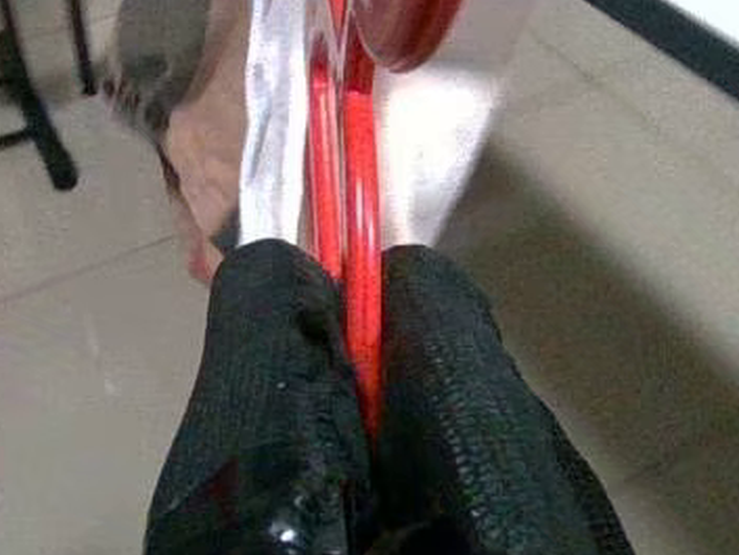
> Depth reading at the spot at pixel (260,193)? I need it in inches. Answer in JSON.
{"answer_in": 4.5}
> Depth reading at the spot at pixel (292,89)? I need it in inches. Answer in JSON.
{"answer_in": 4.6}
> Depth reading at the spot at pixel (677,476)? I need it in inches. Answer in JSON.
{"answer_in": 36.5}
